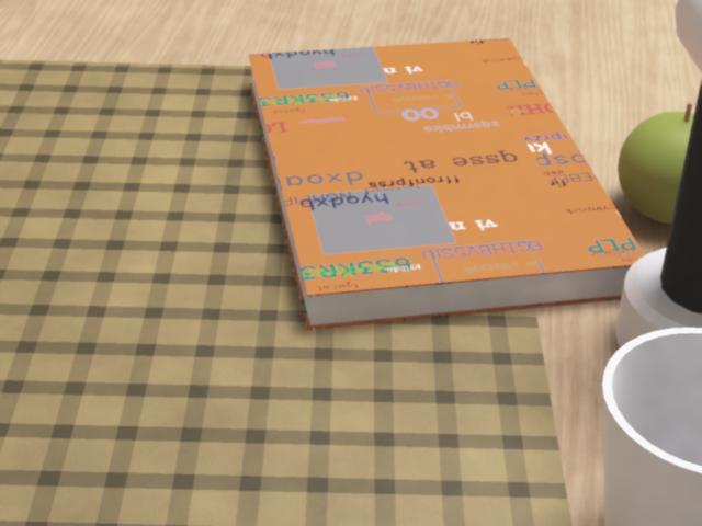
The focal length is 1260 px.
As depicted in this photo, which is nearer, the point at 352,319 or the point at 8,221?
the point at 352,319

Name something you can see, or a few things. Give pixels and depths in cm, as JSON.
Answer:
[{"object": "book", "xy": [431, 185], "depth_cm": 64.6}]

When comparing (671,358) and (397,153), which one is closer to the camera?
(671,358)

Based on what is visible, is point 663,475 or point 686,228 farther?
point 686,228

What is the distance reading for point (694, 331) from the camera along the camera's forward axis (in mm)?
466

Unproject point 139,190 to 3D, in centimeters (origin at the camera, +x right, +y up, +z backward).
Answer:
(-11.3, 3.9, -67.5)

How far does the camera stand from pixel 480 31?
33.10 inches

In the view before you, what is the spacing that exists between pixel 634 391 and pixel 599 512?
0.058 m

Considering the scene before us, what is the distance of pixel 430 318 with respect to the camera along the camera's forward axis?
0.592m

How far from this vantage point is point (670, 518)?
16.91 inches

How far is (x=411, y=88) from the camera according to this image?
731 mm

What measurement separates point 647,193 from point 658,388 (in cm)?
18.4

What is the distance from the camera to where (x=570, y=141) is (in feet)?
2.247

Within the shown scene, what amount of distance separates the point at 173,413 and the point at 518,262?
0.177 metres

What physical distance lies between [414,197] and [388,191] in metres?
0.014

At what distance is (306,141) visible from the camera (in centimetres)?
67.9

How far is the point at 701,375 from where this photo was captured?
47.3 cm

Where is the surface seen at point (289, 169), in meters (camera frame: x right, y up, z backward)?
(-0.032, 0.049, -0.656)
